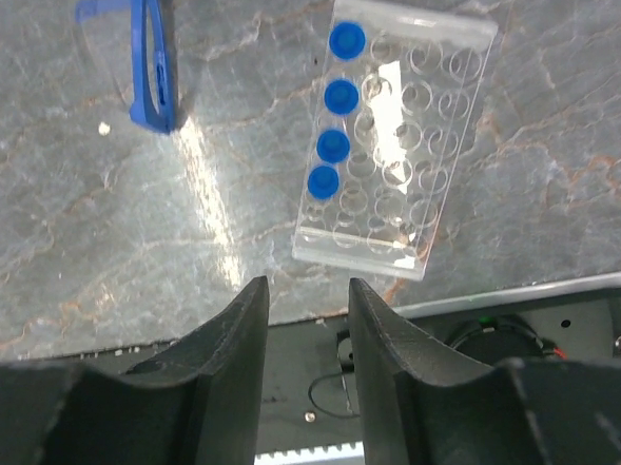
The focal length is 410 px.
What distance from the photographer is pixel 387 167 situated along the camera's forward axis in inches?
9.59

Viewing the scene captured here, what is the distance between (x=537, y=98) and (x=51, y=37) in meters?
0.272

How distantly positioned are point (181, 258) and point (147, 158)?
0.068 metres

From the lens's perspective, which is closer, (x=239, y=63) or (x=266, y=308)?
(x=266, y=308)

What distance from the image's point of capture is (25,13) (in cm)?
22.2

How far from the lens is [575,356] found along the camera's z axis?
0.279 m

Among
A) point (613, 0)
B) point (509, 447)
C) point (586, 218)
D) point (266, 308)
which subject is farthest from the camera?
point (586, 218)

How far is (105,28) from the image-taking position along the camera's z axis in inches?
8.78

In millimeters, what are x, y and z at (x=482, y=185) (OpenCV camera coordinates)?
(103, -28, 245)

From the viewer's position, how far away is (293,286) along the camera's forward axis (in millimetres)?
276

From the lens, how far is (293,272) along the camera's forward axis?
0.894ft

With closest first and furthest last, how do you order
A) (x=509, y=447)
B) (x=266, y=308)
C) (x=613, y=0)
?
(x=509, y=447) < (x=266, y=308) < (x=613, y=0)

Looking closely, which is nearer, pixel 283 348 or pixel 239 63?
pixel 239 63

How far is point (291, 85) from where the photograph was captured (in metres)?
0.230

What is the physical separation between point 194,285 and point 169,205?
0.058 meters

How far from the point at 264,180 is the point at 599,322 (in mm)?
238

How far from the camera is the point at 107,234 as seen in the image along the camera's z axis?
269 millimetres

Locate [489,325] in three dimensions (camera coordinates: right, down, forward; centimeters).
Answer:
(11.4, 5.9, 26.0)

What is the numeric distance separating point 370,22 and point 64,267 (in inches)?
9.77

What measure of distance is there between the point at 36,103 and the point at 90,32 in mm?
55

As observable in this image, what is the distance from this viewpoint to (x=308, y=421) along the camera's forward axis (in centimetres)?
31.4

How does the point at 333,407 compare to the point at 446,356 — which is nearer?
the point at 446,356

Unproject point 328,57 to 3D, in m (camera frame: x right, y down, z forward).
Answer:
(0.010, -0.096, 0.223)
